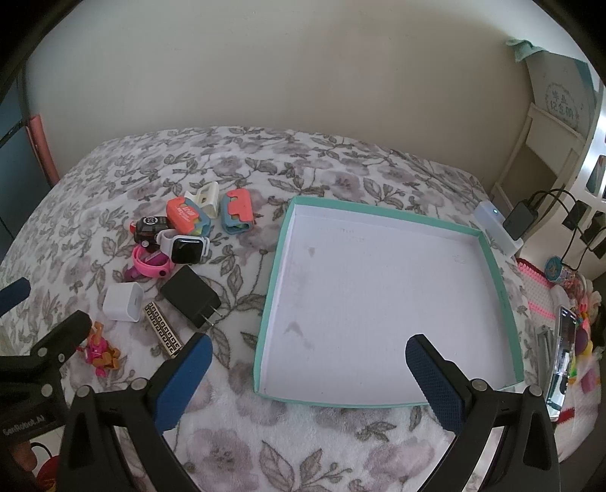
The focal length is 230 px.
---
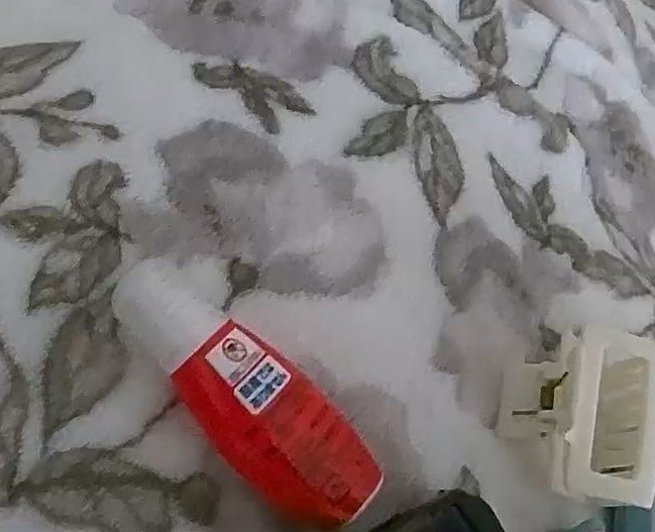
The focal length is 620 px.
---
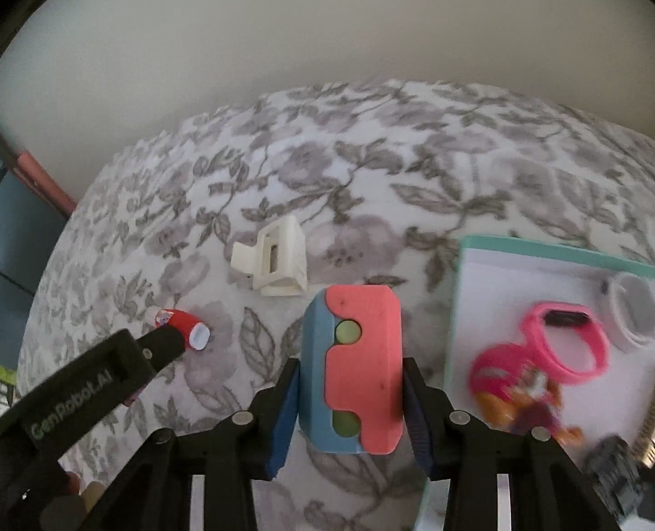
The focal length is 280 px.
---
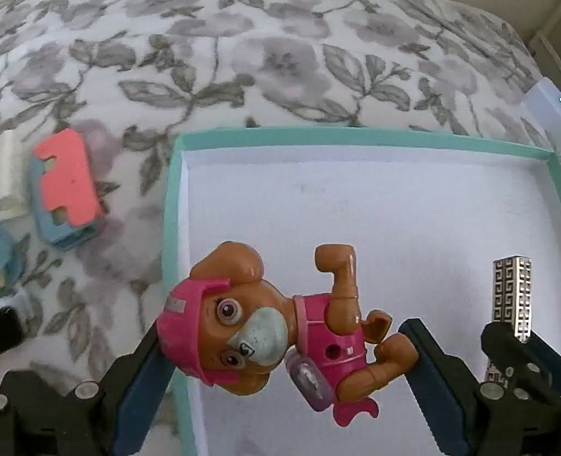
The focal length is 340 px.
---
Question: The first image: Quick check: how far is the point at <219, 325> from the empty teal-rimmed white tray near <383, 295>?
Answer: approx. 17.5 cm

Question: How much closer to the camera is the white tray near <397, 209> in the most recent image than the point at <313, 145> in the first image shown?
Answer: 24.4 cm

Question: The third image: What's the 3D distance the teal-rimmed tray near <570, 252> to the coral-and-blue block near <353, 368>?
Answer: approx. 15.5 cm

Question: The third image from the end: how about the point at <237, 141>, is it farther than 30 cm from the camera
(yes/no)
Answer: no

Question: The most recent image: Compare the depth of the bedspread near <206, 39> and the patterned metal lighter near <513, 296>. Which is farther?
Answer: the bedspread

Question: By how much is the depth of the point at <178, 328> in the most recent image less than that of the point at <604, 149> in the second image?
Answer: 15.5 cm

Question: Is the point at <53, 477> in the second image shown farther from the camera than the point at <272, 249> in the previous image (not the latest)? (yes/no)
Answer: no

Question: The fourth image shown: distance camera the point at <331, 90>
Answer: approx. 22.9 cm

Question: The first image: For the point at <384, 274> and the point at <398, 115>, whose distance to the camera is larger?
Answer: the point at <398, 115>

